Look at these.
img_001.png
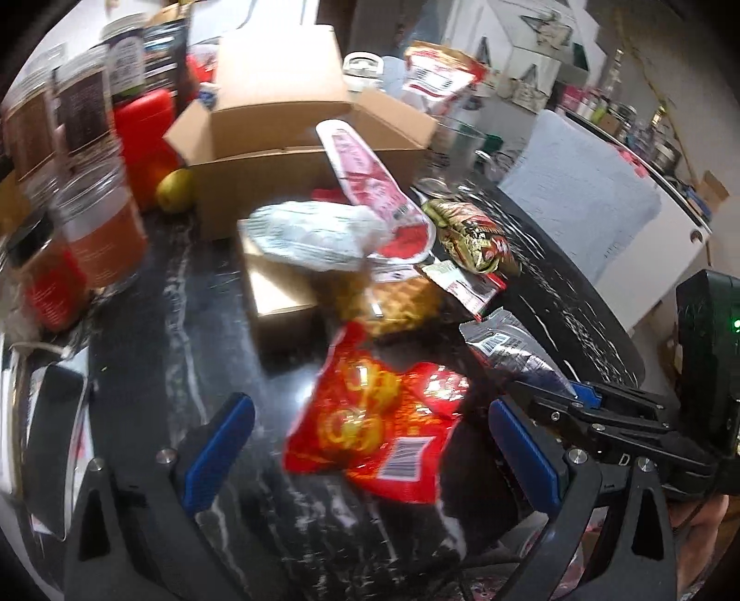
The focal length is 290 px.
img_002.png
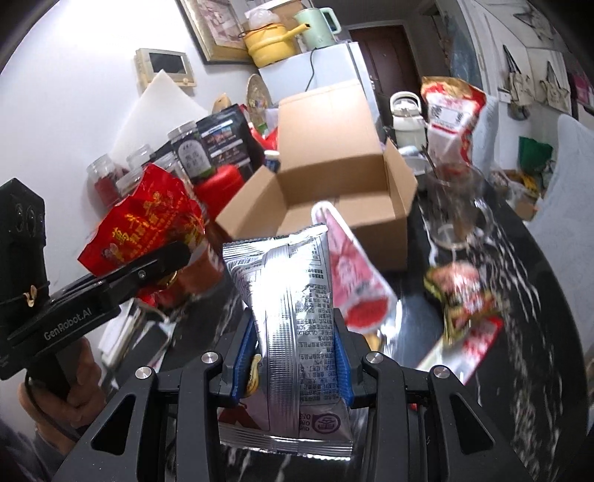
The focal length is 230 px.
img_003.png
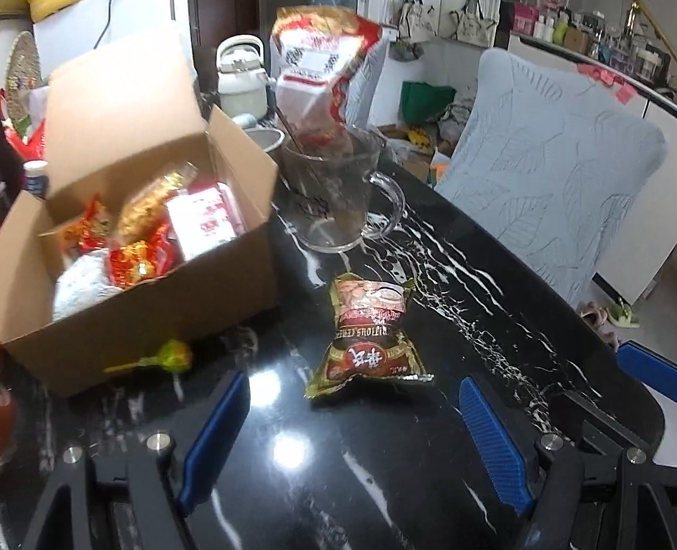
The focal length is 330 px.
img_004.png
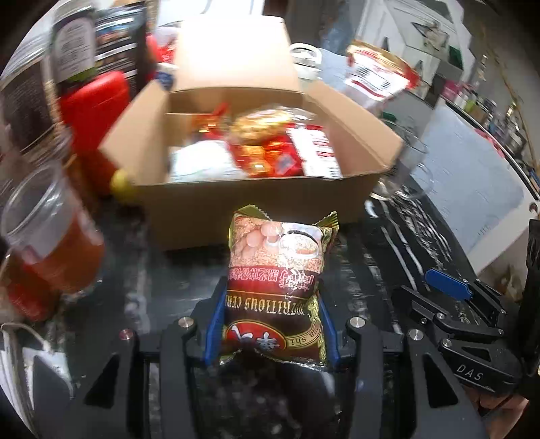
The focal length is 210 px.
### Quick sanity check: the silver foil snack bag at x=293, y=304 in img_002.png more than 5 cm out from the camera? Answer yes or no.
yes

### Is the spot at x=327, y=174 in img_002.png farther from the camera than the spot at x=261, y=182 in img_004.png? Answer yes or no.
yes

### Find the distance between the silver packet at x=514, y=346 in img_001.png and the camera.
15.0 cm

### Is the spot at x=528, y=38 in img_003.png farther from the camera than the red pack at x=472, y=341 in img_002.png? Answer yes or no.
yes

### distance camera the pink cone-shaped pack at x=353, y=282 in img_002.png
22.7 cm

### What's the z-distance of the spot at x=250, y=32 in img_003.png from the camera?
290.3 cm

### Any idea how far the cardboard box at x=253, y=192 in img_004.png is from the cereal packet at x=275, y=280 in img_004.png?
7.9 cm

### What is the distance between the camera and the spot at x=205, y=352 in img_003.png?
24.7 cm

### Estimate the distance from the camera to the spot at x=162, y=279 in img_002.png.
13.1 cm

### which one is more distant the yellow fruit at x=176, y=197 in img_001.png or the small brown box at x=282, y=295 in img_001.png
the yellow fruit

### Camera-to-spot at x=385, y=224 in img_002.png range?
24.4 cm

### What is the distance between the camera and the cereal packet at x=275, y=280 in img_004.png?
9.2 cm

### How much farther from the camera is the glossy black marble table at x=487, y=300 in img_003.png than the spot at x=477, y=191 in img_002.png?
8.2 cm

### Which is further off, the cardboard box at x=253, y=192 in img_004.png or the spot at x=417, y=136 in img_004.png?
the spot at x=417, y=136 in img_004.png

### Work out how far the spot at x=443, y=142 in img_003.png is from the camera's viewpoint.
184.2 cm

